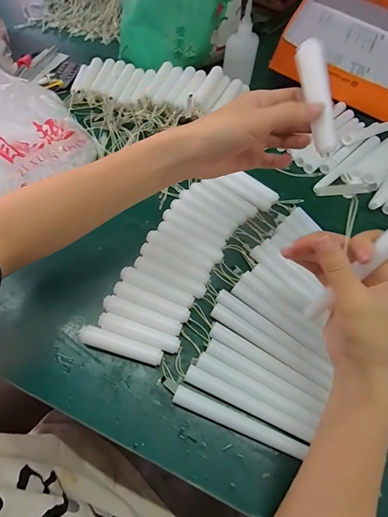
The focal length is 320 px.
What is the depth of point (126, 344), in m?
0.330
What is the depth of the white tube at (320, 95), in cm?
26.0
